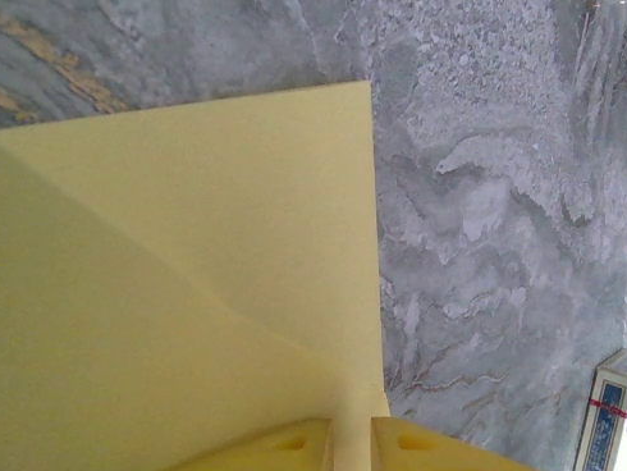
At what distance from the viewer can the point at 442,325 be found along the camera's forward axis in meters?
0.123

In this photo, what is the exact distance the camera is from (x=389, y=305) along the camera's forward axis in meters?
0.105

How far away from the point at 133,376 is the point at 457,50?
0.088 metres

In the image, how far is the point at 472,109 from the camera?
11.4 centimetres

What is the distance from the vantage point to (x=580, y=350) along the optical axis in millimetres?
220

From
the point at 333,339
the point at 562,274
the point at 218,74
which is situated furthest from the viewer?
the point at 562,274

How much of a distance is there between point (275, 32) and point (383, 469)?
6.3 centimetres

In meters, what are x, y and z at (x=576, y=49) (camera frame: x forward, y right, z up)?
(0.151, 0.081, 0.057)

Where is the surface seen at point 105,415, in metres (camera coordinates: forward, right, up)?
(0.062, -0.026, -0.022)

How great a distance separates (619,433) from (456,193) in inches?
8.07

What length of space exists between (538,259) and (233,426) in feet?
0.402

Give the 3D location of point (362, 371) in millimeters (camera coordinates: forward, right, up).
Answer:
(99, 10, -27)

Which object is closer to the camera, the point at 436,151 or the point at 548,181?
the point at 436,151

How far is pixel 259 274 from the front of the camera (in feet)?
0.249

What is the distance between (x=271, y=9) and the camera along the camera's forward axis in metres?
0.072

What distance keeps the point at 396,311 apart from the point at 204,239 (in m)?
0.053

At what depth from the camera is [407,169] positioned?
0.101 metres

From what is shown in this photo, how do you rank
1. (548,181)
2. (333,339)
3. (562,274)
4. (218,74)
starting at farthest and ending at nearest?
(562,274) > (548,181) > (333,339) > (218,74)

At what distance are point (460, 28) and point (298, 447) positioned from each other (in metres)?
0.088

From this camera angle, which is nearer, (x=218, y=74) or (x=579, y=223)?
(x=218, y=74)

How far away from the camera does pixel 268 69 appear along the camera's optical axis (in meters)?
0.073

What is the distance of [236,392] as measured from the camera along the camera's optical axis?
76mm

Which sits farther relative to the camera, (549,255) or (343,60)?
(549,255)
